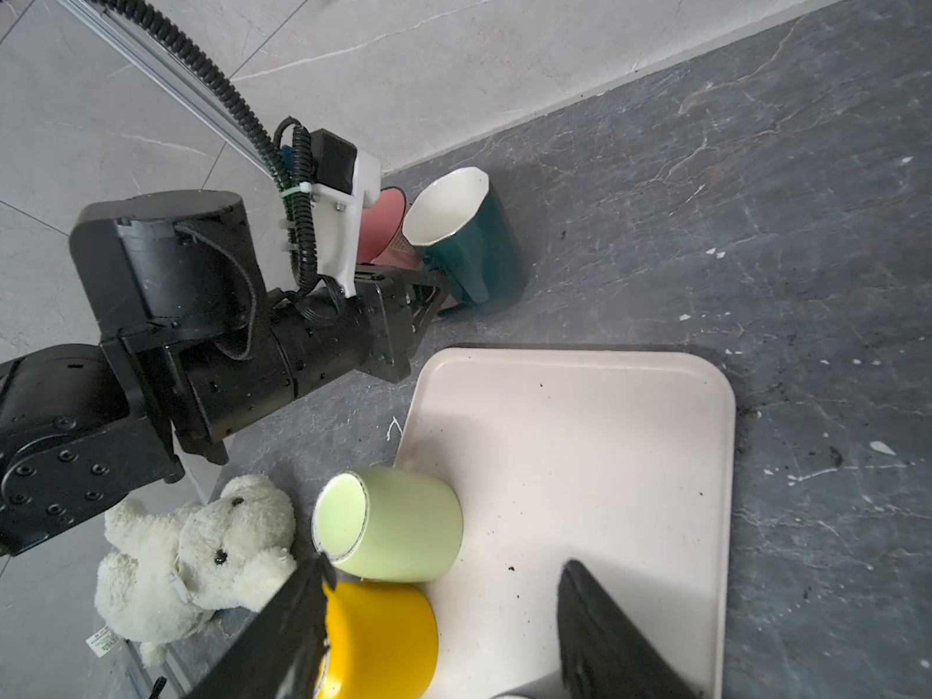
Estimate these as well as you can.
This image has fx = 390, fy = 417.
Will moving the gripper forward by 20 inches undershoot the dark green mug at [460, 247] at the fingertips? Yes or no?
No
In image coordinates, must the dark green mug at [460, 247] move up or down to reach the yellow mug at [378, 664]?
Down
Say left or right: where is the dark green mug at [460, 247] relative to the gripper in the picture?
Right
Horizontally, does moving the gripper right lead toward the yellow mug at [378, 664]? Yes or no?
No
